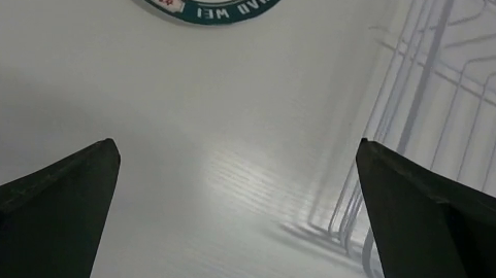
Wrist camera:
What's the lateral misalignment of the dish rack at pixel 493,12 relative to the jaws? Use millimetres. Right by 273mm.
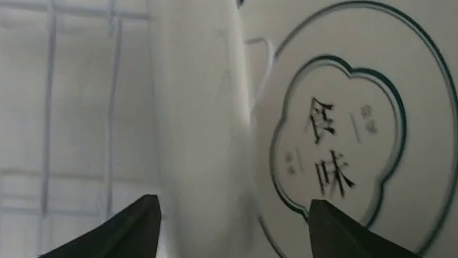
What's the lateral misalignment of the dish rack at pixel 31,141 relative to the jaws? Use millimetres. Left by 118mm.
